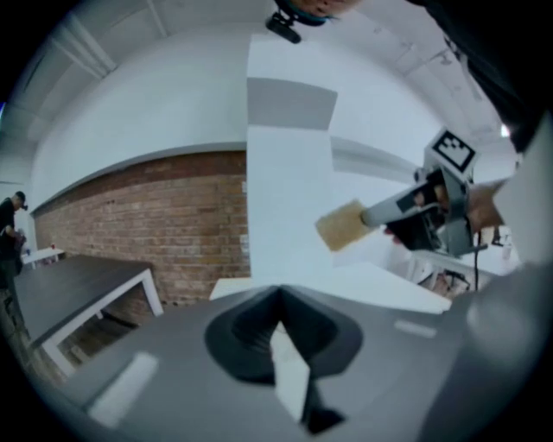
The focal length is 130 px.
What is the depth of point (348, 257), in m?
0.86
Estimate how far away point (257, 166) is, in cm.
53.2
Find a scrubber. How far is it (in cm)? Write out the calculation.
Position in the image: (340, 227)
Edges: (321, 238), (361, 216)
Span in pixels = sqrt((361 - 321)^2 + (238 - 216)^2) = 46 px
Actual span: about 6.7 cm
Depth = focal length * actual span / span in pixels = 130 * 6.7 / 46 = 18.9 cm
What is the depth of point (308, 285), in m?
0.49
